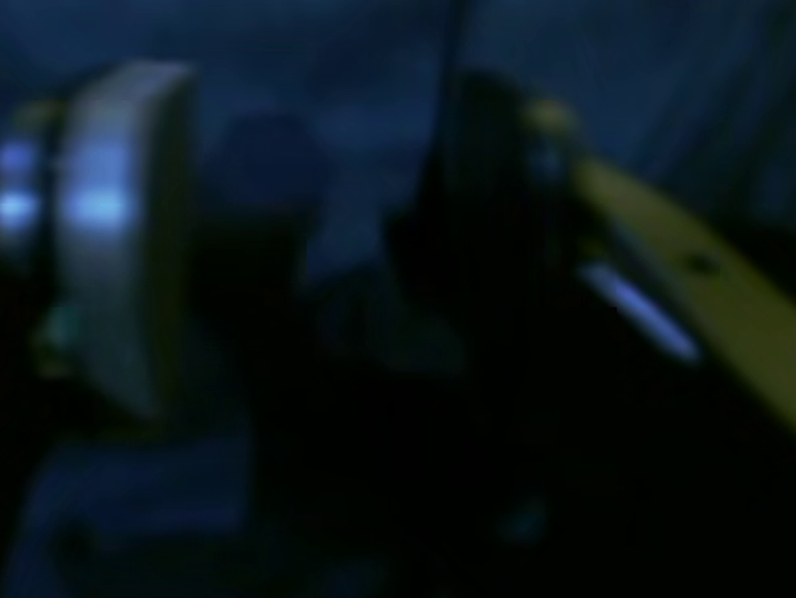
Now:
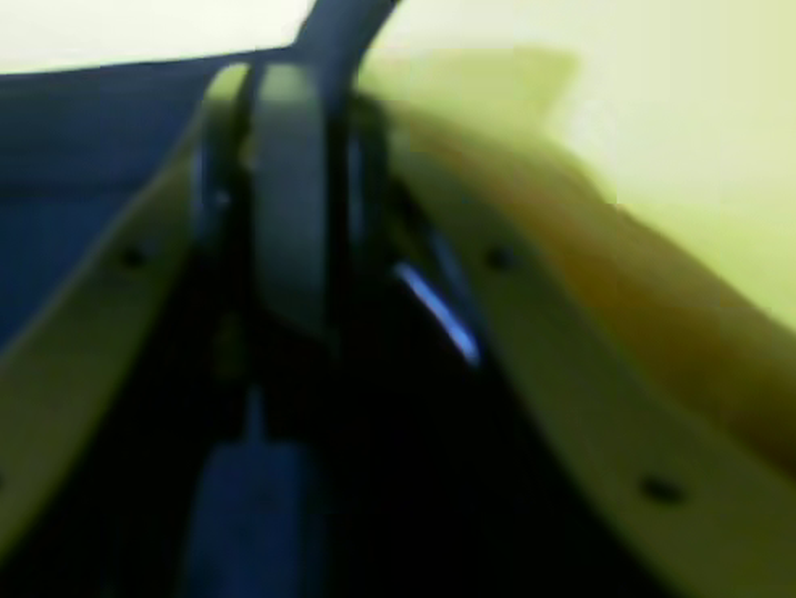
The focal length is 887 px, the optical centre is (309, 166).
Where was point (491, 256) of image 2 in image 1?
on the gripper
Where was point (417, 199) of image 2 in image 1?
on the gripper
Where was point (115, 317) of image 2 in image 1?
on the gripper
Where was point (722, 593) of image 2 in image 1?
on the gripper
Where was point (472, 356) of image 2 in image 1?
on the gripper
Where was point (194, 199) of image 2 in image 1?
on the gripper
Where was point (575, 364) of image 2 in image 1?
on the gripper
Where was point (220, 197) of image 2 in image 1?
on the gripper
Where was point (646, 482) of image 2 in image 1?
on the gripper
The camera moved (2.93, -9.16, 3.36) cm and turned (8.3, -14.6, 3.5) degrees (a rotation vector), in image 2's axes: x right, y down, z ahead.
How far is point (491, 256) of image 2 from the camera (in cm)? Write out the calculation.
In image 1: it moves with the camera, so can't triangulate
Depth ≈ 8.6 cm
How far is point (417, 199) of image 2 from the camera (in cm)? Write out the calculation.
In image 1: it moves with the camera, so can't triangulate
Depth ≈ 9.3 cm
